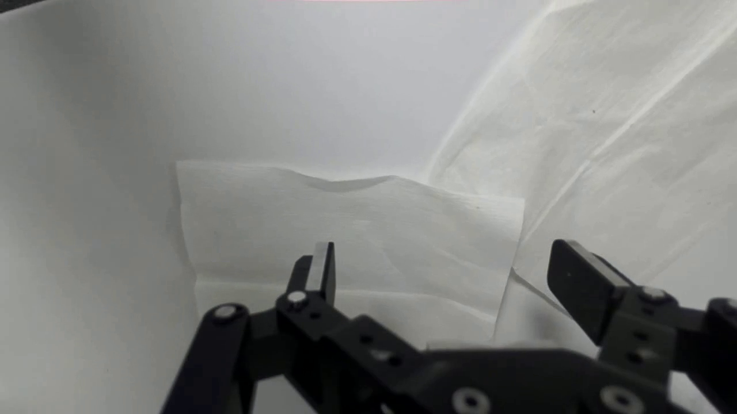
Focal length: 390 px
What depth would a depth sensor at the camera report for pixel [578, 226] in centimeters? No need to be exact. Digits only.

23

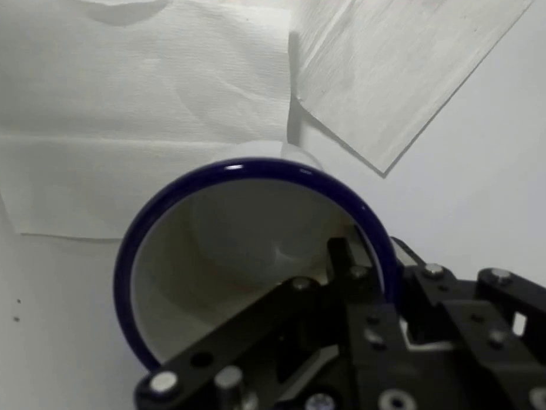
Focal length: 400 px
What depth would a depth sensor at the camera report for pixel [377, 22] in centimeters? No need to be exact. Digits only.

23

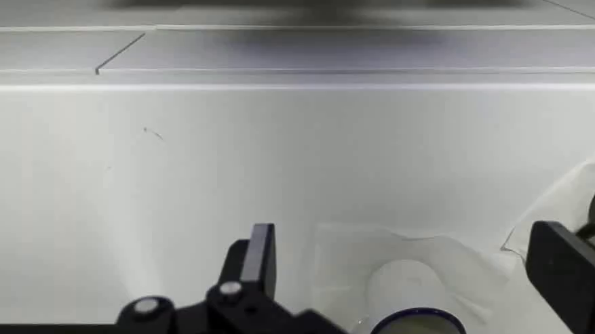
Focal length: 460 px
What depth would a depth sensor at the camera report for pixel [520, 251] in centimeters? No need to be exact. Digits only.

47

